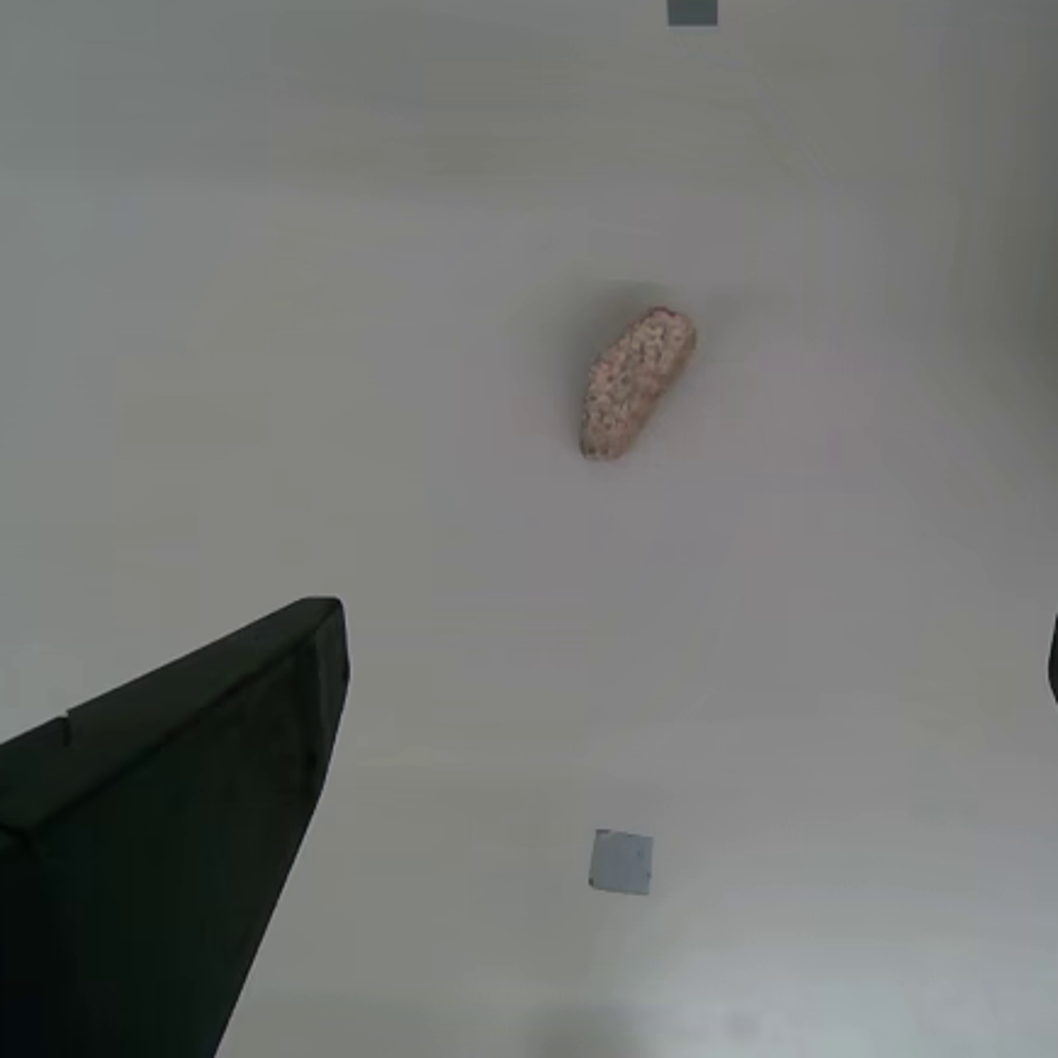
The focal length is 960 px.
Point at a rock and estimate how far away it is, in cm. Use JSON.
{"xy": [636, 378], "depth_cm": 38.3}
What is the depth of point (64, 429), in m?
0.411
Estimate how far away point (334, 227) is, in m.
0.419
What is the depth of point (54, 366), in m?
0.414
